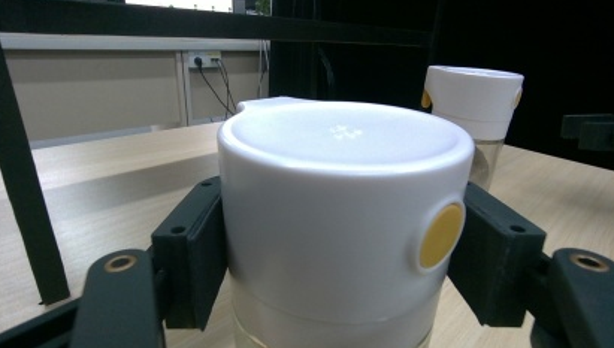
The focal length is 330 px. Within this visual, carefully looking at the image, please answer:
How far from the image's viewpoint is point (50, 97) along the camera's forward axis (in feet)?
3.836

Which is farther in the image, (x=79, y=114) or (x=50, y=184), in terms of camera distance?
(x=79, y=114)

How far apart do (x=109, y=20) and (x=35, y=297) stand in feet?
0.523

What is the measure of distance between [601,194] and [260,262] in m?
0.457

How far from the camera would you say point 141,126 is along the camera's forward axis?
1439 mm

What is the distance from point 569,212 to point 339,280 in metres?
0.367

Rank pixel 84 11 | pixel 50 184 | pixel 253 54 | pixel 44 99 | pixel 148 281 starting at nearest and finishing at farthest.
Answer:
pixel 148 281, pixel 84 11, pixel 50 184, pixel 44 99, pixel 253 54

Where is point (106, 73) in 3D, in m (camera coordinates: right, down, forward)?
(-0.795, -0.398, 1.276)

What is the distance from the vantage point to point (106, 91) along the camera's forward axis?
1295 millimetres

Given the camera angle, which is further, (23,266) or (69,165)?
(69,165)

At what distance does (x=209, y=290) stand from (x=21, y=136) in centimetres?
14.5

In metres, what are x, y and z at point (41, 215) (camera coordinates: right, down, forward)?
(-0.139, 0.022, 0.168)

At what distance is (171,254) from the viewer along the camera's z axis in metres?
0.064

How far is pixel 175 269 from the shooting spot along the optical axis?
0.213 ft

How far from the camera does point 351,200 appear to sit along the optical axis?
0.161 feet

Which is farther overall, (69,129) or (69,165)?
(69,129)

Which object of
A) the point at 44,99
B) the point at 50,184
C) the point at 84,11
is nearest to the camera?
the point at 84,11

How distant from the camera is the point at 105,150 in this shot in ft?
1.247

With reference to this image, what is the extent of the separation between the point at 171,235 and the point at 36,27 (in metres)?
0.148

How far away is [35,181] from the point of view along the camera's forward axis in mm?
161

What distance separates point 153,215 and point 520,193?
1.214 ft

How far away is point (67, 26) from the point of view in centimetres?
15.0

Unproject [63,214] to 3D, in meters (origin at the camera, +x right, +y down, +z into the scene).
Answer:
(-0.192, 0.032, 0.253)
